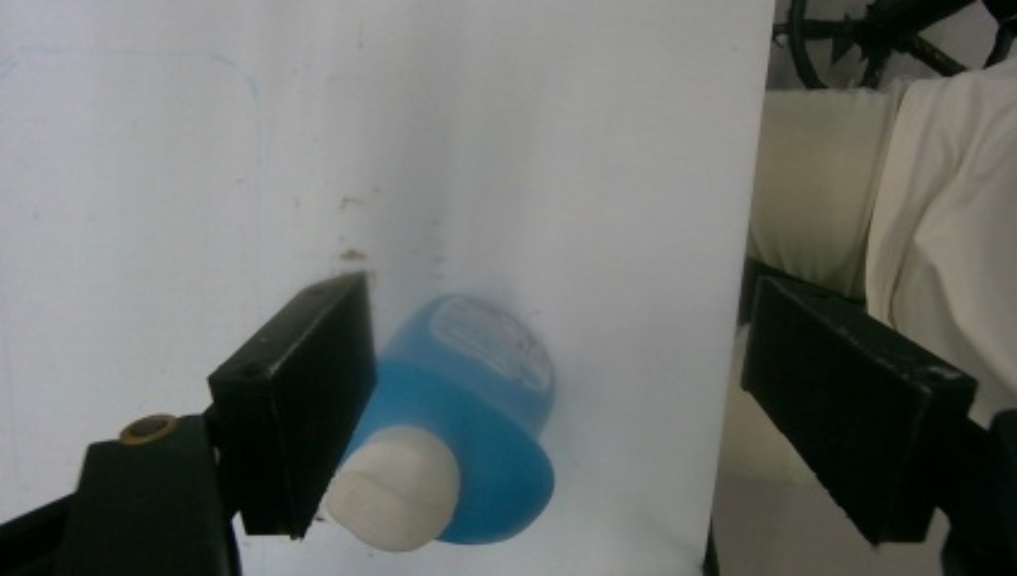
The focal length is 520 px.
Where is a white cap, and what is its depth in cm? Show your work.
Position in the image: (394, 490)
Edge pixels: (358, 450), (439, 531)
Apparent size = sqrt((439 - 358)**2 + (531 - 450)**2) = 115 px
Physical size ~ 3.1 cm
Depth = focal length * physical size / apparent size = 520 * 3.1 / 115 = 14.0 cm
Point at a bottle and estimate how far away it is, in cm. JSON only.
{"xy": [447, 474], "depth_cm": 14.6}
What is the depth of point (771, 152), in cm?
43.3
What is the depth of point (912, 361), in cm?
7.1
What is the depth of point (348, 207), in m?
0.323
